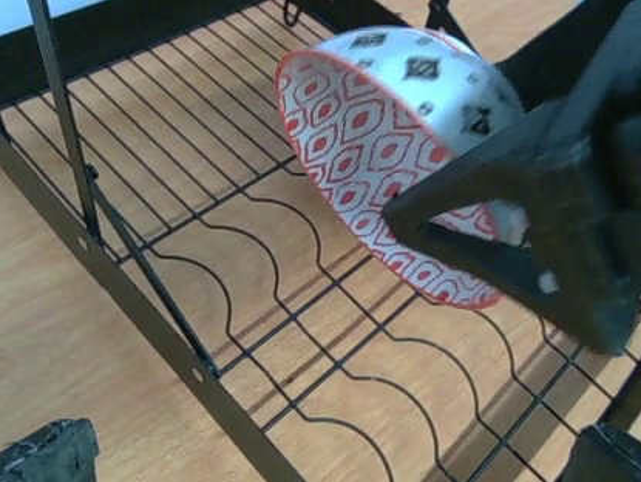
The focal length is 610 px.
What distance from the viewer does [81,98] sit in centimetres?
43.8

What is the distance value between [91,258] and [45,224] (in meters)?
0.066

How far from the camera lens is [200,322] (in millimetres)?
355

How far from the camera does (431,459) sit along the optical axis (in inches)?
12.96

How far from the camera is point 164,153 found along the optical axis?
0.422 m

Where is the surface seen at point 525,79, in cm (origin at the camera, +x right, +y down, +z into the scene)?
(6.9, -5.4, 20.2)

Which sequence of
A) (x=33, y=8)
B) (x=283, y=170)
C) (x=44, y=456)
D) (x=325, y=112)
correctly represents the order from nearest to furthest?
1. (x=44, y=456)
2. (x=33, y=8)
3. (x=325, y=112)
4. (x=283, y=170)

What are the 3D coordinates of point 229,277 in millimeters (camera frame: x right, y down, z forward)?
(-56, 22, 375)

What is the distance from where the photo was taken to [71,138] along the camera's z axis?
0.828 feet

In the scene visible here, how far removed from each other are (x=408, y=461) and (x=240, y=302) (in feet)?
0.436

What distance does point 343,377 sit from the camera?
1.145 feet

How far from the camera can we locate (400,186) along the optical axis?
28.0 centimetres

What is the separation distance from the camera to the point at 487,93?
0.185 metres

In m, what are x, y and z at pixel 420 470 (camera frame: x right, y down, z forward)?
(0.054, 0.124, 0.325)

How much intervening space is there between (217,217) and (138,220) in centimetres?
5.0

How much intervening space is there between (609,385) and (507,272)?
25.6cm

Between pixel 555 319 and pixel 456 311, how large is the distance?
0.756ft

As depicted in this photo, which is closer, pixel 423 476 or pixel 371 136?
pixel 371 136

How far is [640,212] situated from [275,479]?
22.2 cm

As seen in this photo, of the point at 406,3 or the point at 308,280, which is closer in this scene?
the point at 308,280

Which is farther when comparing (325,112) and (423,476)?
(423,476)

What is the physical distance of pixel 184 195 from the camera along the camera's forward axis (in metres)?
0.404

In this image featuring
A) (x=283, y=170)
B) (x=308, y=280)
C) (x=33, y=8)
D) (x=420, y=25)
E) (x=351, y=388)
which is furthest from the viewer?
(x=420, y=25)
